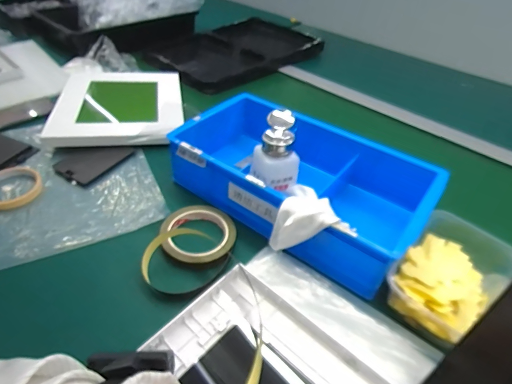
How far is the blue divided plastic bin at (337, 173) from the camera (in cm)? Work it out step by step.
Edge pixels: (195, 116), (413, 243)
Physical size ≈ 37.6 cm
Size in pixels = sqrt((413 - 195)^2 + (243 - 116)^2) = 252 px
Focal length ≈ 350 px
Distance = focal length * physical size / size in pixels = 350 * 37.6 / 252 = 52.2 cm
